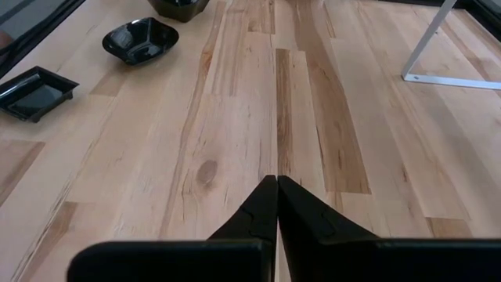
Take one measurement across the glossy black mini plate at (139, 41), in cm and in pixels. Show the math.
Physical span ≈ 8.5 cm
Edge pixels: (111, 53), (171, 27)
Span in pixels = sqrt((171 - 111)^2 + (53 - 27)^2) = 65 px
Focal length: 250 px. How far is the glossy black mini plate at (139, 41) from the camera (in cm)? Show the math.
Distance from the camera = focal length * physical span / span in pixels = 250 * 8.5 / 65 = 32.7 cm
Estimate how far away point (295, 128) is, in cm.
27.9
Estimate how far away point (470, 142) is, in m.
0.290
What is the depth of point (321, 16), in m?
0.454
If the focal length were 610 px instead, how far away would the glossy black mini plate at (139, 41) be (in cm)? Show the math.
Distance from the camera = focal length * physical span / span in pixels = 610 * 8.5 / 65 = 79.8 cm
